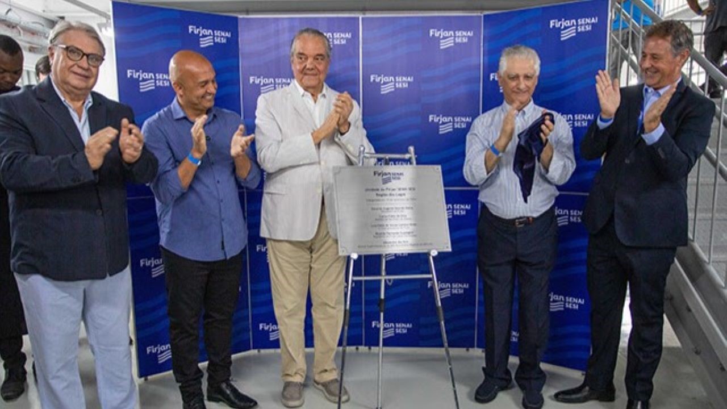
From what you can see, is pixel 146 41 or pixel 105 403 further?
pixel 146 41

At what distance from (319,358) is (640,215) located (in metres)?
1.82

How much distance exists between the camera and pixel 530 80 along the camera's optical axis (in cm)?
246

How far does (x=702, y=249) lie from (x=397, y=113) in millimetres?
1906

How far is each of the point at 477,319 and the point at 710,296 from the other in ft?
4.57

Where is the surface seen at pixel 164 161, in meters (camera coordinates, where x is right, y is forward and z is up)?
(-0.93, 2.35, 0.20)

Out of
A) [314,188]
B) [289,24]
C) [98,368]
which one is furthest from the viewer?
[289,24]

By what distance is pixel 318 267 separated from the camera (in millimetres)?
2754

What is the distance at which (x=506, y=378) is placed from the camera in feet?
9.30

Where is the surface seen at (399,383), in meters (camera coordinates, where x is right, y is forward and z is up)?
(0.22, 3.03, -1.08)

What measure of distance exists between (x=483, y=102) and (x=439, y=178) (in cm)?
101

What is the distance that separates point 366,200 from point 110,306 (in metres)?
1.18

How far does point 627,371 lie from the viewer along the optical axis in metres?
2.54

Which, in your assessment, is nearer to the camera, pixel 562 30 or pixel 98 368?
pixel 98 368

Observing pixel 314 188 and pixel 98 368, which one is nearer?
pixel 98 368

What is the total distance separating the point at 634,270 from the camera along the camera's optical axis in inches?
93.4

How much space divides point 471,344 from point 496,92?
1715mm

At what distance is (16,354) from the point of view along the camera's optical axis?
2.92 metres

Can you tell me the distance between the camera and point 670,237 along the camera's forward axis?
229 centimetres

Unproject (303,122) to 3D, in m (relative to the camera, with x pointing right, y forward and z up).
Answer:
(-0.32, 2.62, 0.43)

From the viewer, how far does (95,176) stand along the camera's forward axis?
70.2 inches

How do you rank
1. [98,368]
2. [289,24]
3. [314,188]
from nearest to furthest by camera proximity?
[98,368] < [314,188] < [289,24]

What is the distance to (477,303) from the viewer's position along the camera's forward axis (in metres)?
3.42
